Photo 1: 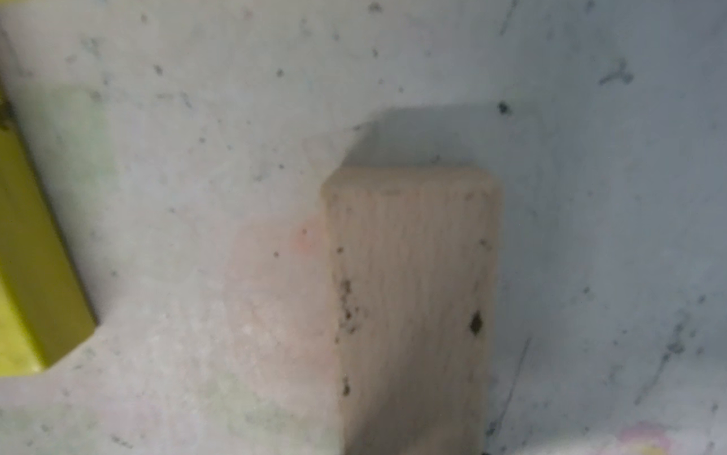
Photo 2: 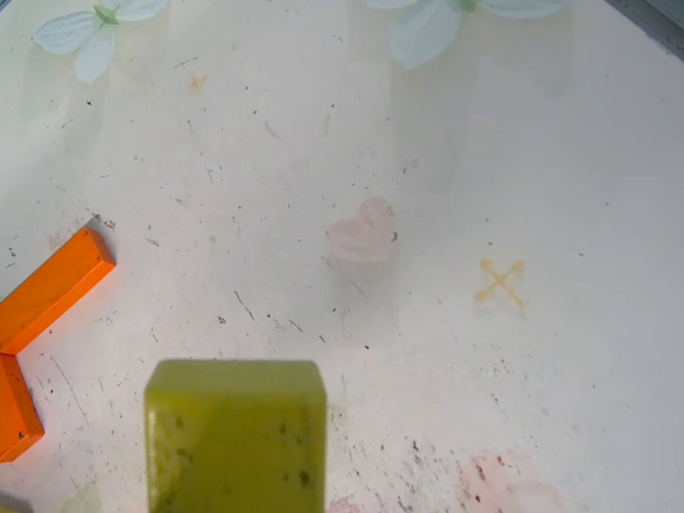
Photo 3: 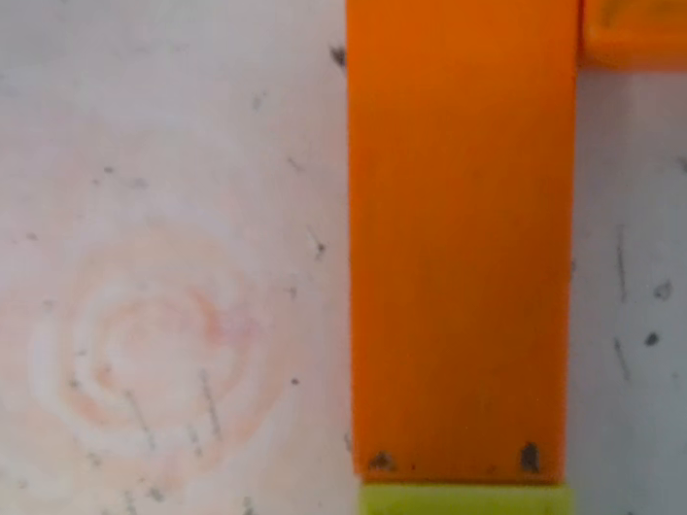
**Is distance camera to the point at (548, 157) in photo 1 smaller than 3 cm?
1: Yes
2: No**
2

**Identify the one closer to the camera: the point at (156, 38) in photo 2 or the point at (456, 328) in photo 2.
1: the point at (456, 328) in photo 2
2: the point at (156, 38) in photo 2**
1

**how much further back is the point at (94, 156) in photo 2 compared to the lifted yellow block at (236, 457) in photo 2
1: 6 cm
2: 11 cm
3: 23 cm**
3

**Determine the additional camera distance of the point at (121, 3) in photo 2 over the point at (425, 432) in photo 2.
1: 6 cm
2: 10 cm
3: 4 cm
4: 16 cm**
2

